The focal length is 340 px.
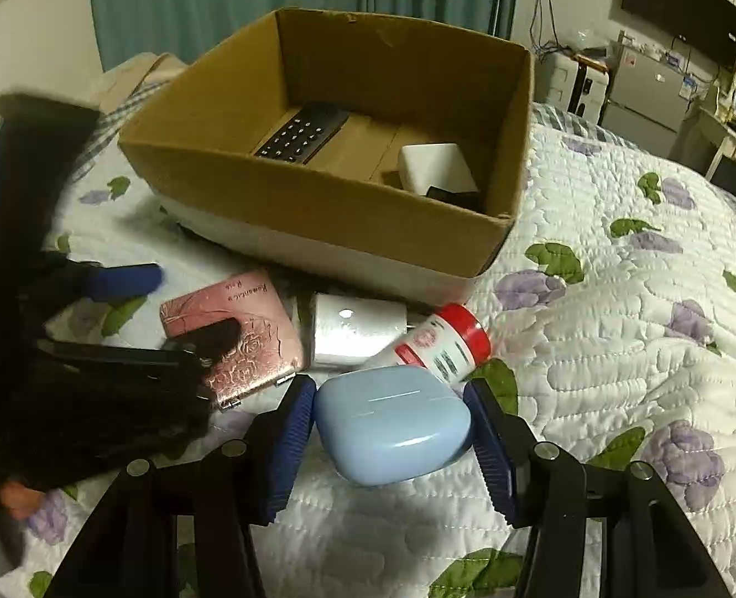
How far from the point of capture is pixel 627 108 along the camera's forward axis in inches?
39.56

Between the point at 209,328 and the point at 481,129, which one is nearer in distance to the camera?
the point at 209,328

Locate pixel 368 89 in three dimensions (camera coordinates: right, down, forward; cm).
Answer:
(-0.3, -18.8, 26.6)

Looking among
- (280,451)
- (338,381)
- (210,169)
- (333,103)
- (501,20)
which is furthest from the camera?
(501,20)

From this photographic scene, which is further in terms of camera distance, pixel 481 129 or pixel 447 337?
pixel 481 129

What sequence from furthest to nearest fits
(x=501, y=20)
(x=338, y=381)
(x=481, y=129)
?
1. (x=501, y=20)
2. (x=481, y=129)
3. (x=338, y=381)

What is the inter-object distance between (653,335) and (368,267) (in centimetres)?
16.1

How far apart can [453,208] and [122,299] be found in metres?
0.194

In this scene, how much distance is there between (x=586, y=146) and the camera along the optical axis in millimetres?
272

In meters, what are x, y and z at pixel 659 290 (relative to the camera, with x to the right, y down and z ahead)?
(0.170, -0.004, 0.146)

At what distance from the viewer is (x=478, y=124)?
25.8cm

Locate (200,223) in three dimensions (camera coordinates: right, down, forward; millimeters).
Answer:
(-105, -46, 191)

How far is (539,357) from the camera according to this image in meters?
0.155

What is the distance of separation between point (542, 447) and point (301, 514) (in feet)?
0.365

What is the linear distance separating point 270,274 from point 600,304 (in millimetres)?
197

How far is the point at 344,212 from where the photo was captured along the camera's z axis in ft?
0.456

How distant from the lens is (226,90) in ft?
0.699

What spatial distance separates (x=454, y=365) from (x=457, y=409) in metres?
0.058

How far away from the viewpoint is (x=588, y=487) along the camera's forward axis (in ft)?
0.198

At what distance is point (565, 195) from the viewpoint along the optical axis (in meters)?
0.241

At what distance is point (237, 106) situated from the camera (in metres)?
0.234

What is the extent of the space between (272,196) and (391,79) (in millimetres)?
187

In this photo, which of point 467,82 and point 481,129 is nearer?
point 467,82
